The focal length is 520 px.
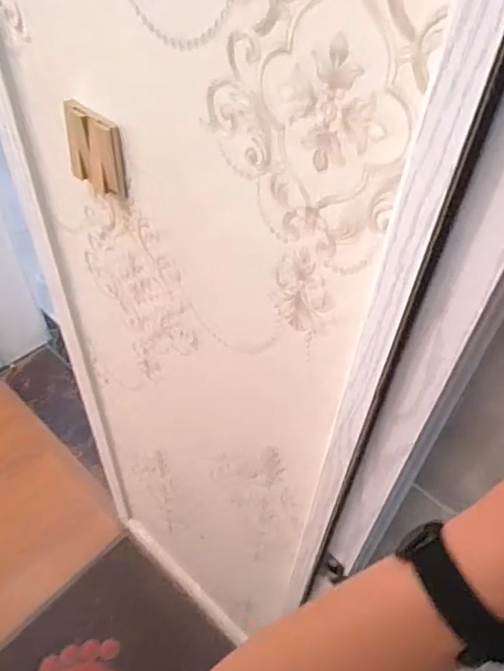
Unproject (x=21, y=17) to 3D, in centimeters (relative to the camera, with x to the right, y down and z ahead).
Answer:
(-26.2, -36.2, 58.9)

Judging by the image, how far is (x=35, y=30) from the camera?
58.7 centimetres

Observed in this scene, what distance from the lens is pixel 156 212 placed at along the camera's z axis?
1.979 feet

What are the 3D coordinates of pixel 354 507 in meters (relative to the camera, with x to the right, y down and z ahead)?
(0.101, 0.170, 0.512)

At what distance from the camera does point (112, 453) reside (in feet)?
4.65

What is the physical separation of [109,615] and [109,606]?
0.03 meters

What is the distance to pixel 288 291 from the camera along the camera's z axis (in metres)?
0.49

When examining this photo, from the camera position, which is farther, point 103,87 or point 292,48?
point 103,87

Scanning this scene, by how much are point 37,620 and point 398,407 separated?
1717 mm

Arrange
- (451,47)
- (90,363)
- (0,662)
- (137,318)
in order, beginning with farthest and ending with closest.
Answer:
(0,662) > (90,363) > (137,318) > (451,47)

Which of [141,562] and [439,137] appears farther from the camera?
[141,562]

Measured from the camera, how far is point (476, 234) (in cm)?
27.0

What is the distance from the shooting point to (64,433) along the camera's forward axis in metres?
2.39

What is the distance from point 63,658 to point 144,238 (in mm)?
1526

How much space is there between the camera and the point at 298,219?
437mm

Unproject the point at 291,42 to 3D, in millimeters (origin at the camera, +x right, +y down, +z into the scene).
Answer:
(27, -200, 354)

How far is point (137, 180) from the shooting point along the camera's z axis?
59.3 centimetres

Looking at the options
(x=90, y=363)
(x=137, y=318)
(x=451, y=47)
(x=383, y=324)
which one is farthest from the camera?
(x=90, y=363)

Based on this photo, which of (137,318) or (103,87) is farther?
(137,318)

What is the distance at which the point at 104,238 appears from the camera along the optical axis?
28.45 inches

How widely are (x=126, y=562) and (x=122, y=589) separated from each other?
0.276ft

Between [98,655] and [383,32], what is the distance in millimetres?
1830

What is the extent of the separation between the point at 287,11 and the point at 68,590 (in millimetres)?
1849
